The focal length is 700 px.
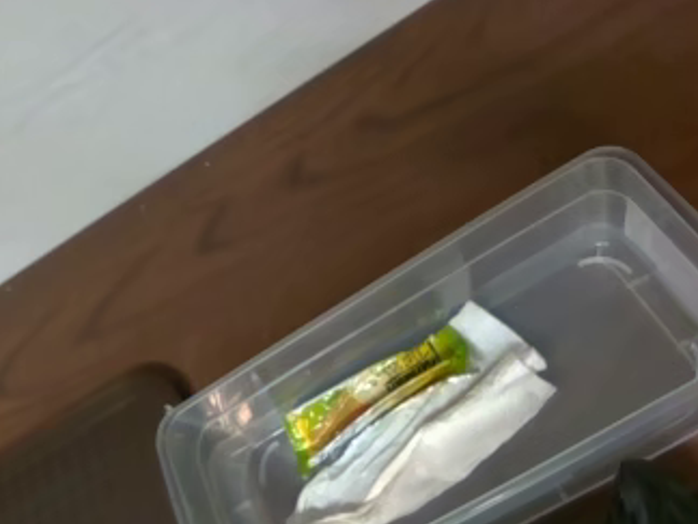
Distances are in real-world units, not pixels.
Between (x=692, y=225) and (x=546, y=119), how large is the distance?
0.176 metres

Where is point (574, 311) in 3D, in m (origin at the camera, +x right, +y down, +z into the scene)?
(0.139, 0.031, 0.462)

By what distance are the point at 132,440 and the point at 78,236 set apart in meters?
0.218

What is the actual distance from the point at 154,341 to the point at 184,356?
0.035 metres

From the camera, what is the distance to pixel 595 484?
41.9cm

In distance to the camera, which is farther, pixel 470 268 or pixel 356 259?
pixel 356 259

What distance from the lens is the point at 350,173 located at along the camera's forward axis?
56.6cm

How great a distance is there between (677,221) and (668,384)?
10.6 centimetres

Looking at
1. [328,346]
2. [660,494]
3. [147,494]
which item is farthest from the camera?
[147,494]

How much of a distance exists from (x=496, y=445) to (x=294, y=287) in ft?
0.622

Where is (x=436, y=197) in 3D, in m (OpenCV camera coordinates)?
(0.062, -0.048, 0.532)

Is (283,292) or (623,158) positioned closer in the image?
(623,158)

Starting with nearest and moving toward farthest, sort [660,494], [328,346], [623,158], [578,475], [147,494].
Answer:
[660,494], [623,158], [578,475], [328,346], [147,494]

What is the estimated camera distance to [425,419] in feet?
1.468

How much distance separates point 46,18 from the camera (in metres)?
0.471

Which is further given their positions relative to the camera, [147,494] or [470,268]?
[147,494]

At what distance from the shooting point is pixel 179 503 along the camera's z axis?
0.393 m

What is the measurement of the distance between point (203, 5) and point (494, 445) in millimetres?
371

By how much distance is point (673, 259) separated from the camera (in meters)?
0.401

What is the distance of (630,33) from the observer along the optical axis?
0.533 metres

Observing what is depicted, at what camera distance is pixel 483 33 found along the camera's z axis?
576mm

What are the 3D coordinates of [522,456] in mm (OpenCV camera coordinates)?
(102, 117, 438)

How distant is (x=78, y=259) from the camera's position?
63.1 centimetres
